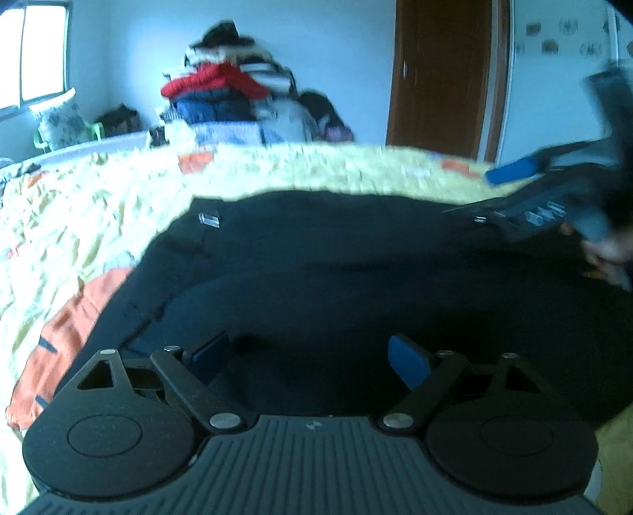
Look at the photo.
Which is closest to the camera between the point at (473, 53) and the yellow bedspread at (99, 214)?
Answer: the yellow bedspread at (99, 214)
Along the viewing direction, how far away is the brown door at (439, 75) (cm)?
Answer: 183.6 centimeters
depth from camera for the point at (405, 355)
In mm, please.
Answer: 118 millimeters
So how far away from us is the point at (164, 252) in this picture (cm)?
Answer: 24.6 centimeters
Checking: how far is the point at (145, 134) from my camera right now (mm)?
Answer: 792 millimeters
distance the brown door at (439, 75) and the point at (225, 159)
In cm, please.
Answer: 219.2 centimeters
